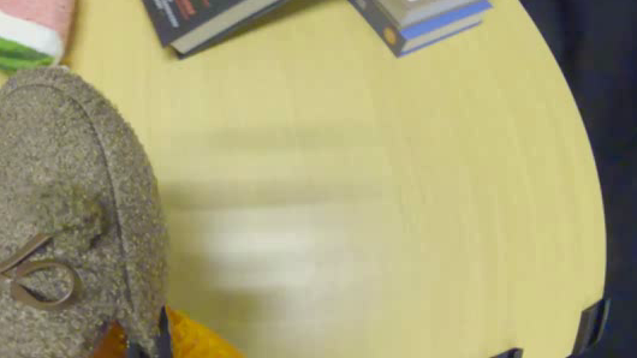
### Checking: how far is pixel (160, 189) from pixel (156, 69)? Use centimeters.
About 16.3 cm, straight-line.

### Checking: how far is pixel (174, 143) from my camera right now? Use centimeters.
Roughly 36.5 cm.

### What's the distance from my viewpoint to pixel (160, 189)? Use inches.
13.6 in from the camera.

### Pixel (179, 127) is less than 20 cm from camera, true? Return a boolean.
False

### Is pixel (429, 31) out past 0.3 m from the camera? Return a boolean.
True

